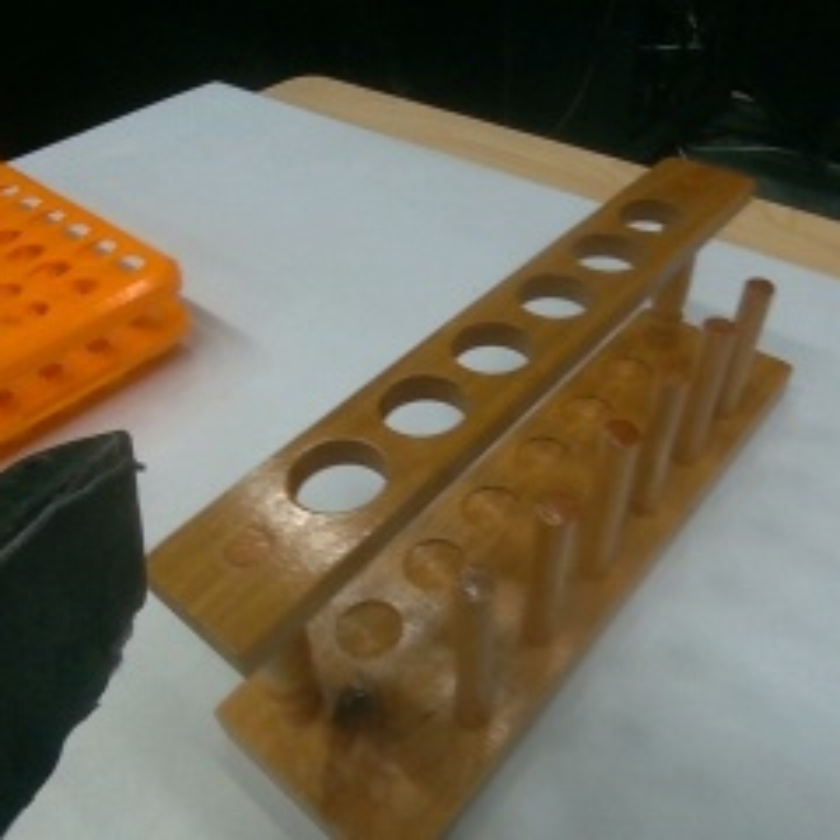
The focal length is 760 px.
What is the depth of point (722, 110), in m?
2.005
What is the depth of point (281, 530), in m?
0.164
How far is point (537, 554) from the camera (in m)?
0.189
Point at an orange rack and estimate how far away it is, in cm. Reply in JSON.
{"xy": [33, 292], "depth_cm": 30.7}
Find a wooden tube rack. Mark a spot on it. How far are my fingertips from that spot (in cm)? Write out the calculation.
Where the fingertips would meet: pixel (492, 463), depth ≈ 11.2 cm
Wooden tube rack: pixel (404, 607), depth ≈ 23.0 cm
Ahead = object depth - fingertip depth = 23.0 - 11.2 = 11.8 cm
Right of the fingertips ≈ -1.7 cm
Down from the fingertips ≈ 5.0 cm
Total distance = √(ahead² + right² + down²) = √(11.8² + (-1.7)² + 5.0²) = 12.9 cm
